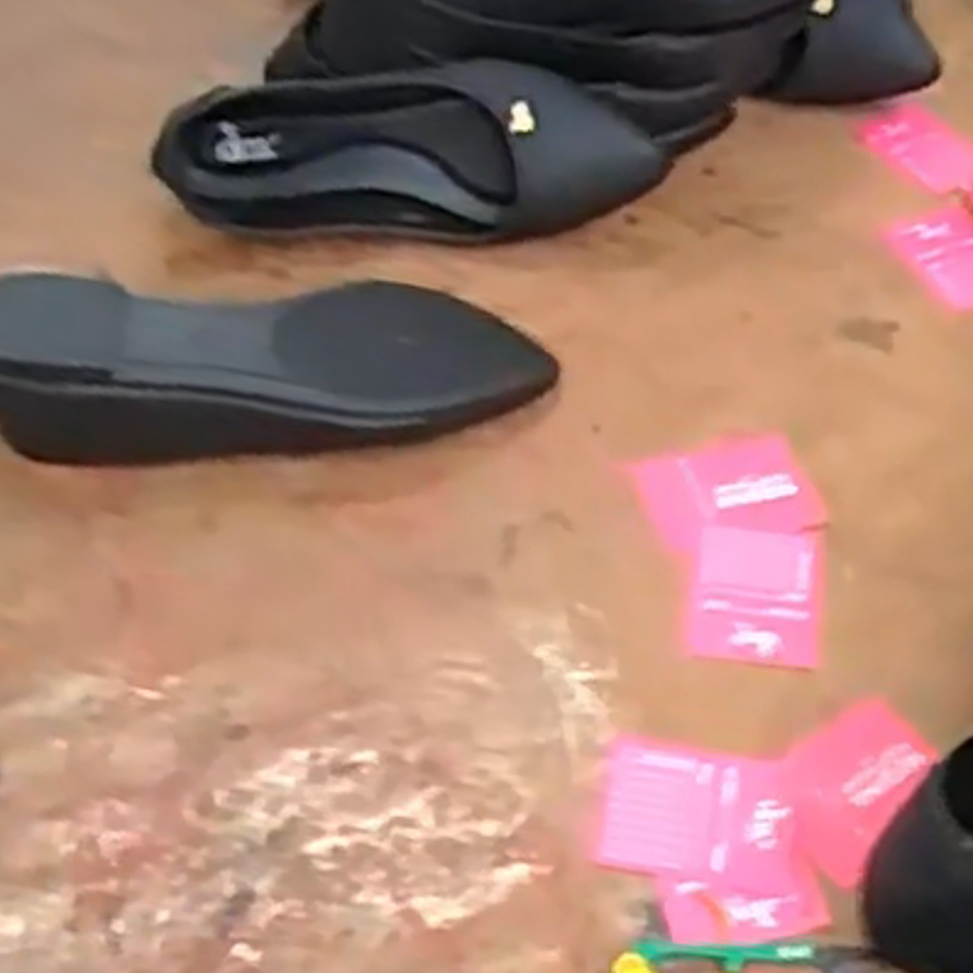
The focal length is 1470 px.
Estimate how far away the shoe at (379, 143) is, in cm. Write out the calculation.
Edge pixels: (160, 182), (649, 133)
Actual size across the view ~ 25.6 cm
Size in pixels = sqrt((649 - 160)**2 + (182 - 133)**2) = 491 px
Depth = focal length * actual size / size in pixels = 1470 * 25.6 / 491 = 76.6 cm
